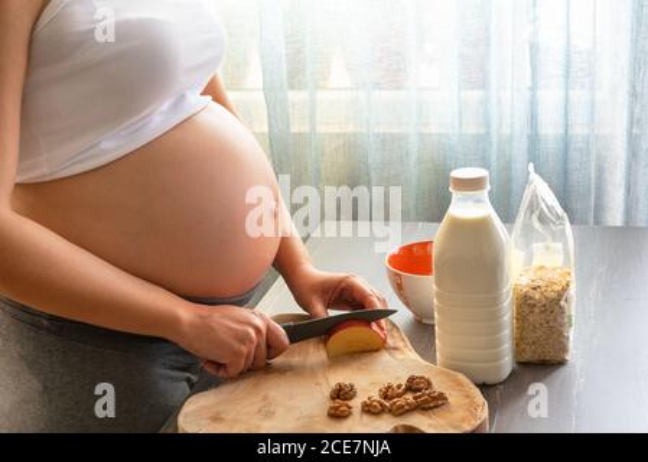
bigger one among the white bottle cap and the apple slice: apple slice
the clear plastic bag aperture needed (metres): 0.07
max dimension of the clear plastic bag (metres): 0.21
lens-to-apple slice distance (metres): 1.65
